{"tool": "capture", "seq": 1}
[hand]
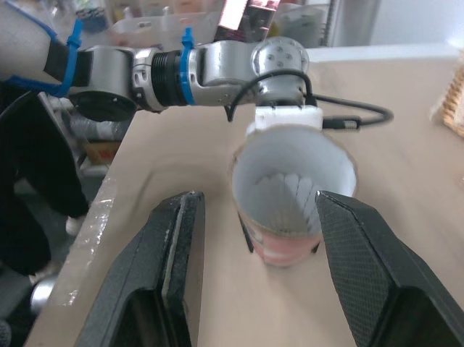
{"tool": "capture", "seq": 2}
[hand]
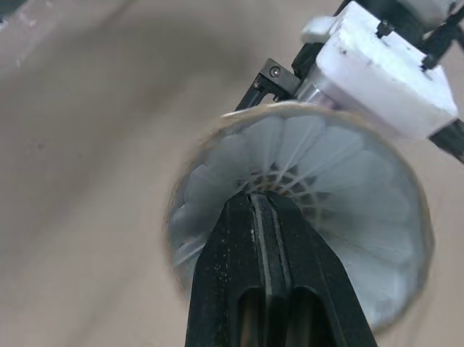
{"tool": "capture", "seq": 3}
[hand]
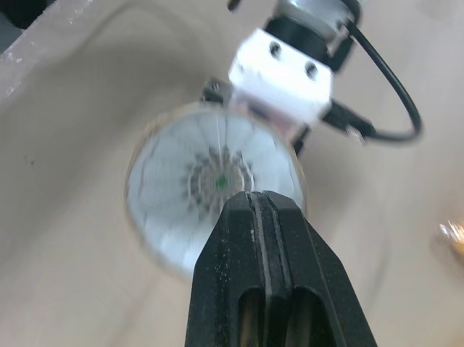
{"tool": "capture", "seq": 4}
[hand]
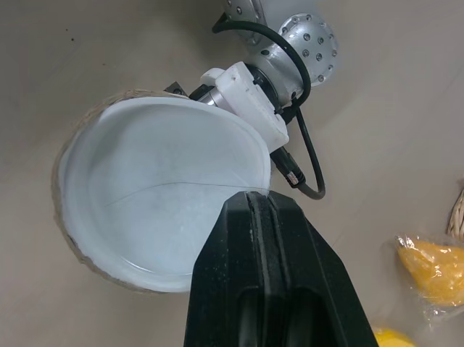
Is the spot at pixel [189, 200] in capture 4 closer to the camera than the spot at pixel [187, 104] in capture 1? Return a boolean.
true
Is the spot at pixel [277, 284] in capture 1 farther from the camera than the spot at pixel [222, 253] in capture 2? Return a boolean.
true
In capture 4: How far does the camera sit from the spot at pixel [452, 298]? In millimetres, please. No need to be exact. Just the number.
299
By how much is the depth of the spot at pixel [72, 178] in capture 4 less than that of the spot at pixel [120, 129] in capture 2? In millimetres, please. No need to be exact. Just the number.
122
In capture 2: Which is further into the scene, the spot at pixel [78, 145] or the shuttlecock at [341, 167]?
spot at pixel [78, 145]
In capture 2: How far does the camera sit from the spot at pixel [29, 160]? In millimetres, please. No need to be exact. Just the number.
189
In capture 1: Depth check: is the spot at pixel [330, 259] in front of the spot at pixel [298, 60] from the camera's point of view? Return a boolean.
true
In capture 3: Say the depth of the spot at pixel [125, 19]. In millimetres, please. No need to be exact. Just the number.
286
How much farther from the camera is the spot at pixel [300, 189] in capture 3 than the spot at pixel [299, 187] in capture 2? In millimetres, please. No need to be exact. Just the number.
23
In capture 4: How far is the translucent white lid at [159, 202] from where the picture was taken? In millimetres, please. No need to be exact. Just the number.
108
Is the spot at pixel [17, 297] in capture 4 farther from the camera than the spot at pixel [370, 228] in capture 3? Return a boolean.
false
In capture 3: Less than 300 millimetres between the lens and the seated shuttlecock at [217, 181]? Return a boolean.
true
